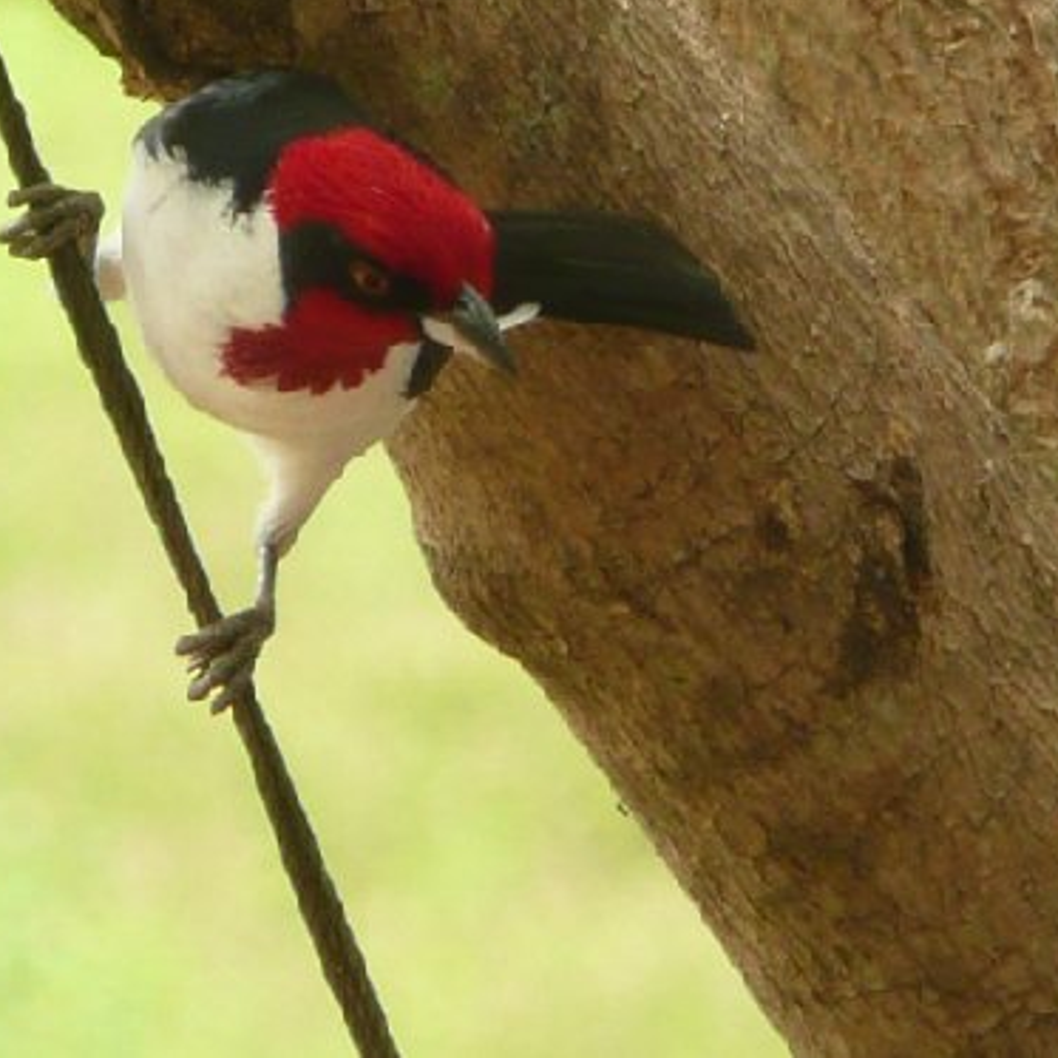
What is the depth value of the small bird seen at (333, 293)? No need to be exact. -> That's 86 cm.
